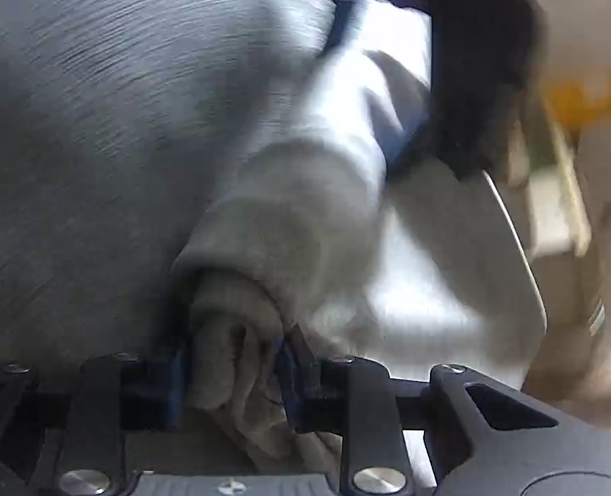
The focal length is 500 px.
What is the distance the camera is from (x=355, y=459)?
0.223 ft

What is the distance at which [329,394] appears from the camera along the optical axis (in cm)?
9.2

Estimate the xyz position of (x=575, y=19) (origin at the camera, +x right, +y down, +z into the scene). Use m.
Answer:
(0.904, -0.710, 1.361)

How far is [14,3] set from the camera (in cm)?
11.2

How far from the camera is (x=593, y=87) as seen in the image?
136.9 cm

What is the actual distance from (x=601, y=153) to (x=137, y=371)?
6.122 feet

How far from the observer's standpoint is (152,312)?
0.139 meters

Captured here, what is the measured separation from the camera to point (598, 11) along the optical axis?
1323 millimetres

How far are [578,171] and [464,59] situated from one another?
1588 millimetres

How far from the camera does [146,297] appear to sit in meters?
0.139

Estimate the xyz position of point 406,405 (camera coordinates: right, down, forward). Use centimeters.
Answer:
(1.9, 2.9, 9.0)

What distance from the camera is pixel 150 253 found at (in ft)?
0.466

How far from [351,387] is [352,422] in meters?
0.011

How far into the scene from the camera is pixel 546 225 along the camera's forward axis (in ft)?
3.668

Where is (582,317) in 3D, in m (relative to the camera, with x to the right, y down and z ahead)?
(0.690, 0.177, 1.119)

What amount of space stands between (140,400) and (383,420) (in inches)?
1.68

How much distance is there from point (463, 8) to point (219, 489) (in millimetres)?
148
